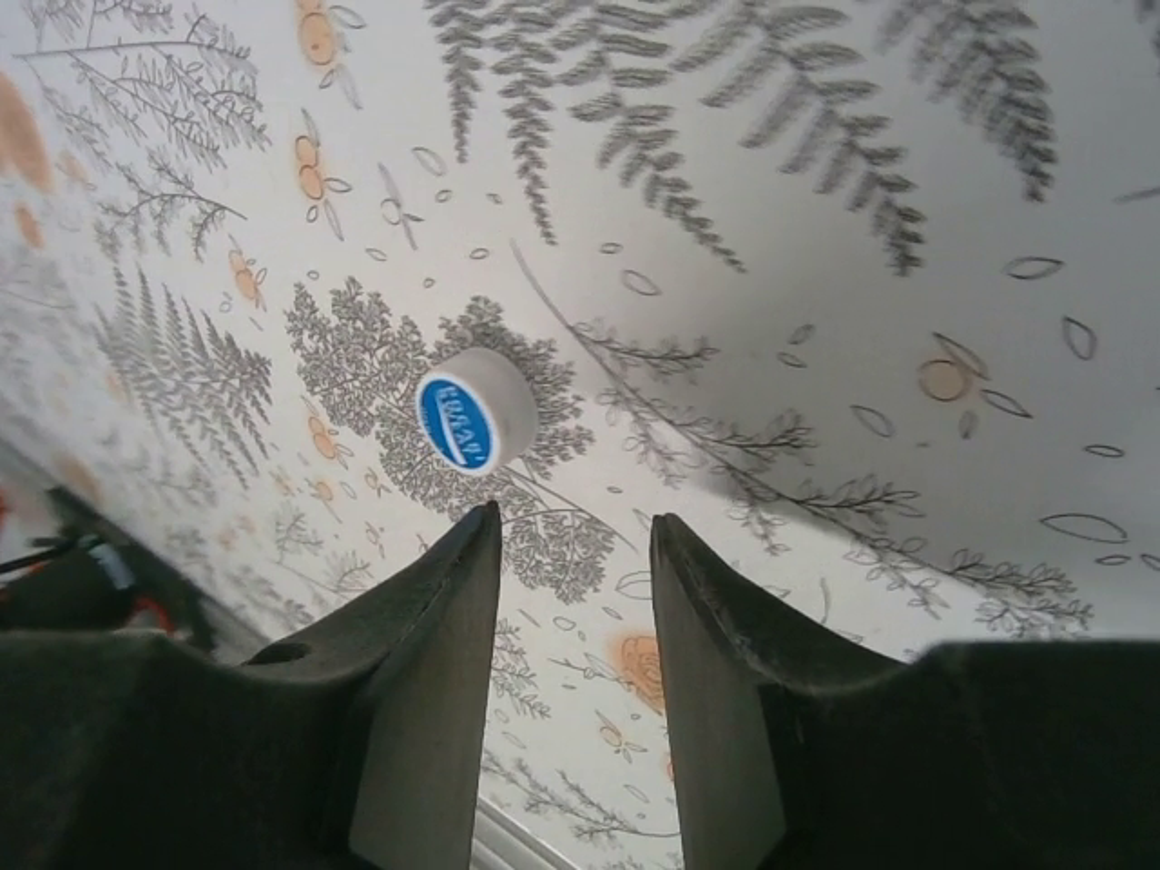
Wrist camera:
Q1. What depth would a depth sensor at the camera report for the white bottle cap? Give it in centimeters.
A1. 16.9

